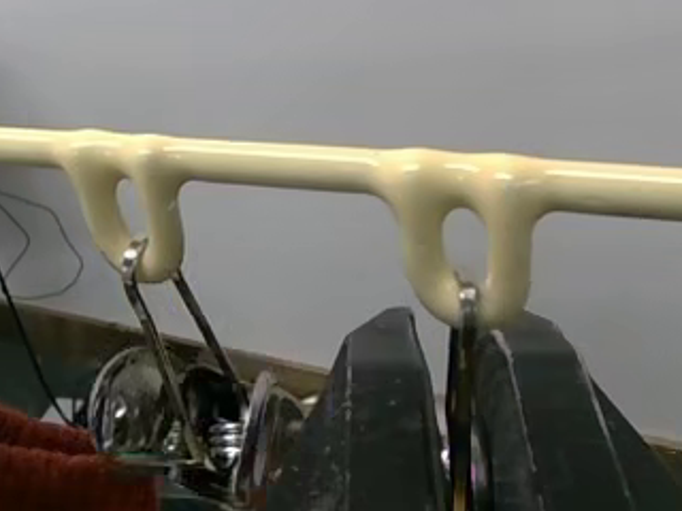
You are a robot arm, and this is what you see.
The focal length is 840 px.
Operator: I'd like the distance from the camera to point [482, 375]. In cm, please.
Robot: 8.5 cm.
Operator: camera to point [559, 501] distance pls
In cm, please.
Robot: Around 6.4 cm.
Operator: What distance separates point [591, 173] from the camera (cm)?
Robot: I'd estimate 8.7 cm.
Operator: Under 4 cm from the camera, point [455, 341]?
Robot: No
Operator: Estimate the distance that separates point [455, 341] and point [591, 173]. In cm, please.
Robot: Estimated: 2.3 cm.
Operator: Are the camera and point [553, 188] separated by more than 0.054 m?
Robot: Yes
